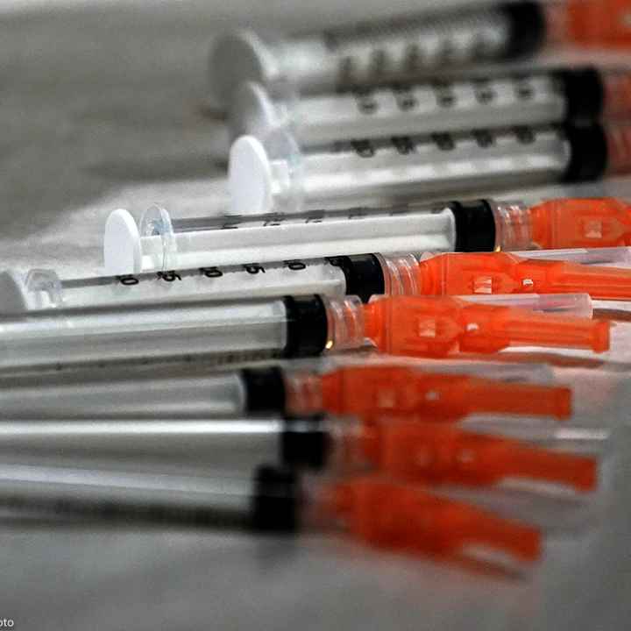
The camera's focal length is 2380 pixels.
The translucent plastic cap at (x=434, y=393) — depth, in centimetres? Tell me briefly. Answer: The translucent plastic cap at (x=434, y=393) appears at a camera distance of 35.2 centimetres.
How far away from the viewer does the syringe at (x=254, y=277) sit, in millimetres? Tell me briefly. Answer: The camera sees the syringe at (x=254, y=277) at a depth of 396 millimetres.
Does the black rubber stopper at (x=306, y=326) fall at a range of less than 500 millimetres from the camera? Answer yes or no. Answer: Yes
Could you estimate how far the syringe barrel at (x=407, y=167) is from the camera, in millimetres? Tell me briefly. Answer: The syringe barrel at (x=407, y=167) lies at roughly 456 millimetres from the camera.
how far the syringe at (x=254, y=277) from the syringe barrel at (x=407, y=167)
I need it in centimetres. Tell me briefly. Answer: The distance of the syringe at (x=254, y=277) from the syringe barrel at (x=407, y=167) is about 7.0 centimetres.
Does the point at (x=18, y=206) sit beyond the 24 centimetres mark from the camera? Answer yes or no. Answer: Yes
